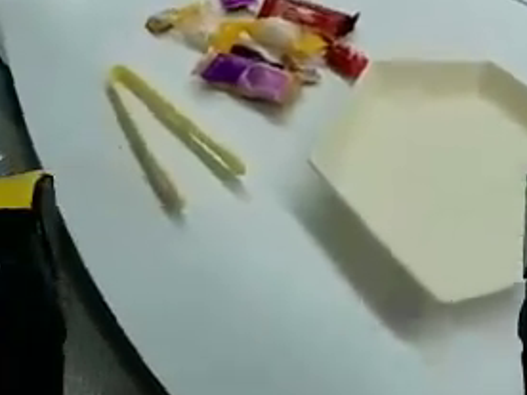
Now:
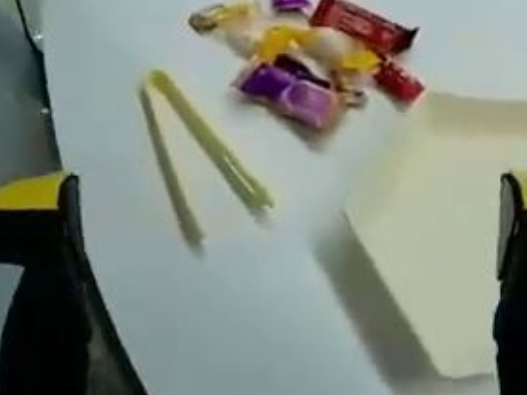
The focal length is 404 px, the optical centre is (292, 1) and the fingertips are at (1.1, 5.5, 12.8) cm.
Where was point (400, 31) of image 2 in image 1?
[342, 17]
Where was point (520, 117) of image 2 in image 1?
[462, 75]
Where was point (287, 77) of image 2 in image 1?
[243, 61]
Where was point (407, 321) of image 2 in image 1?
[394, 253]
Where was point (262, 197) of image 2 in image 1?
[234, 168]
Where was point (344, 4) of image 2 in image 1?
out of view
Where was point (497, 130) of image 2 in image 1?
[443, 90]
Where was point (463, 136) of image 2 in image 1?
[410, 97]
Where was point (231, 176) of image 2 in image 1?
[201, 153]
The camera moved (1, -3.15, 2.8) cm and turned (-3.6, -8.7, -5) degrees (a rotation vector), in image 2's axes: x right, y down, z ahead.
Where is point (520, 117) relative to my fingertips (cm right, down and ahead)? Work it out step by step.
Same point in image 1: (462, 75)
Lens distortion: too large to triangulate
Estimated depth ≈ 27.0 cm
Right of the camera ≈ 17.7 cm
Down from the camera ≈ 9.0 cm
From the fingertips = (right, down, depth) − fingertips = (17.7, 9.0, 27.0) − (1.1, 5.5, 12.8) = (16.6, 3.5, 14.2) cm
Would closing now pinch that exact spot? no
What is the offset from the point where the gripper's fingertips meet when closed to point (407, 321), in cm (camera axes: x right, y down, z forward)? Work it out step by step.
Same point in image 1: (394, 253)
Lens distortion: too large to triangulate
Estimated depth ≈ 14.4 cm
Right of the camera ≈ 5.6 cm
Down from the camera ≈ 15.5 cm
From the fingertips = (right, down, depth) − fingertips = (5.6, 15.5, 14.4) − (1.1, 5.5, 12.8) = (4.5, 10.0, 1.6) cm
Would closing now pinch that exact spot? no
